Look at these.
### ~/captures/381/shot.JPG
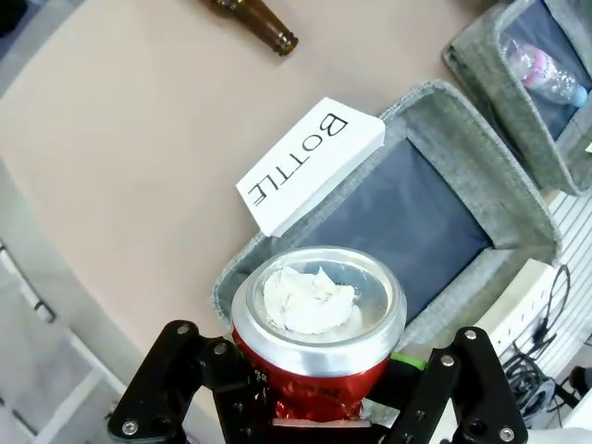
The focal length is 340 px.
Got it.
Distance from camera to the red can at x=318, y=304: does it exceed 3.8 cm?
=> Yes
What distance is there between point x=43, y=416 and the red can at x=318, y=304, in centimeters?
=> 228.2 cm
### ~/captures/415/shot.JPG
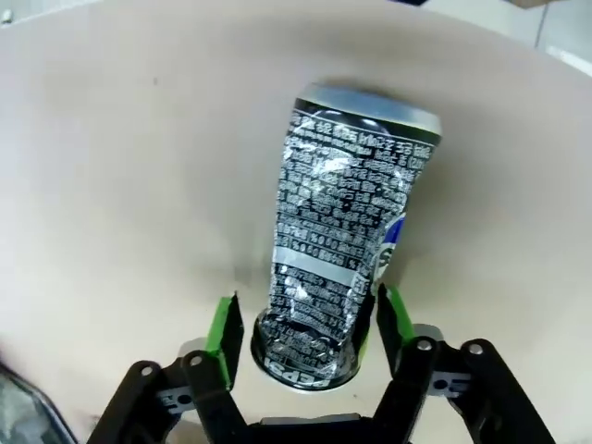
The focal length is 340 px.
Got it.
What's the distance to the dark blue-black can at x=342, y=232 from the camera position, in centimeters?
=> 10.8 cm
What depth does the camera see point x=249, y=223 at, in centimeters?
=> 16.1 cm
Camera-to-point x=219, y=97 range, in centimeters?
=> 14.1 cm
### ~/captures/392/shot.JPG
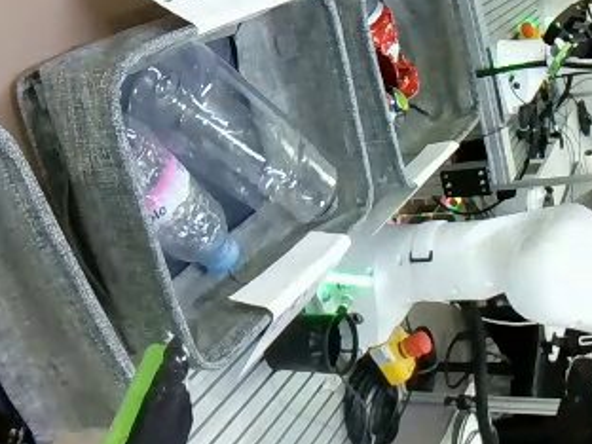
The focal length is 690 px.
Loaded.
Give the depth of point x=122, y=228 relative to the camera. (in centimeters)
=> 41.5 cm
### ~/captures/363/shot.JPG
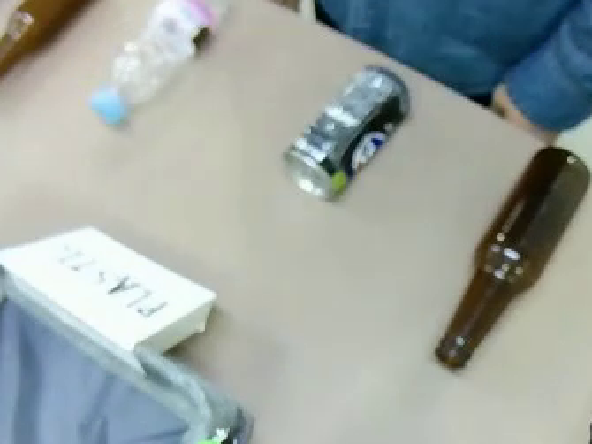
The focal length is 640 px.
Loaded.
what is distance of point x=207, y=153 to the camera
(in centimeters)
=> 56.2 cm
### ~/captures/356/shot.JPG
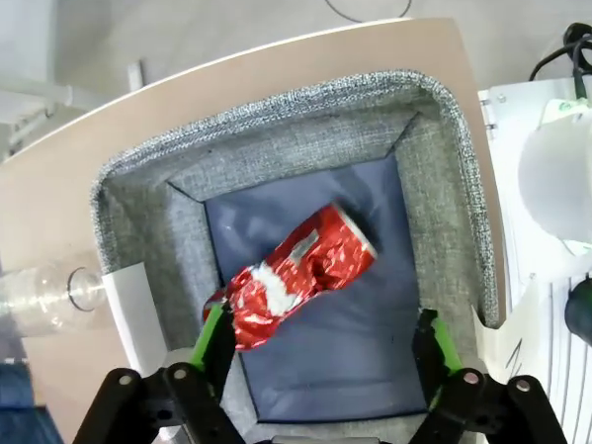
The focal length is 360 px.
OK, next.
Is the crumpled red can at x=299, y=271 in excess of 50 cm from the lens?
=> No
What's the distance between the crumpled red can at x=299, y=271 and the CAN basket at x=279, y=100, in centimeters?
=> 11.3 cm
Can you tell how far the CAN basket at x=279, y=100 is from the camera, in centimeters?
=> 17.1 cm
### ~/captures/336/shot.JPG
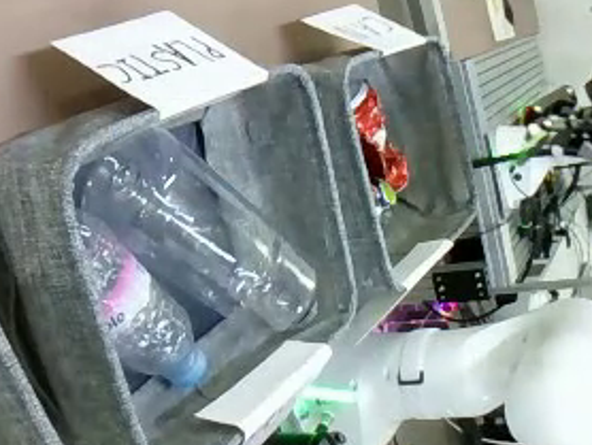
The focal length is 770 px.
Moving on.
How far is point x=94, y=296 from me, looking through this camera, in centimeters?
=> 39.5 cm
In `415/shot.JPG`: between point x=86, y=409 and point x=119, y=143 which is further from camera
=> Point x=86, y=409
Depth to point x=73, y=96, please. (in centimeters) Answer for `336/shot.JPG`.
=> 52.6 cm
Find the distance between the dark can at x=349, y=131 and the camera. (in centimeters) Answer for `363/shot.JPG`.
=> 50.5 cm
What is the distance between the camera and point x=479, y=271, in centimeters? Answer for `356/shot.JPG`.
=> 15.6 cm
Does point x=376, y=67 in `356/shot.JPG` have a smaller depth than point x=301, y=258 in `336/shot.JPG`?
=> Yes
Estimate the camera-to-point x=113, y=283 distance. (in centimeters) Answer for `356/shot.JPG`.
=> 20.7 cm
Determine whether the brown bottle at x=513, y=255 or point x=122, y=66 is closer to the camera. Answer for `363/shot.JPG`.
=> The brown bottle at x=513, y=255
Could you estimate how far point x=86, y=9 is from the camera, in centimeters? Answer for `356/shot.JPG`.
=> 134.5 cm
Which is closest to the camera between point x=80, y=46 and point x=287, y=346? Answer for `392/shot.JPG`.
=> Point x=80, y=46
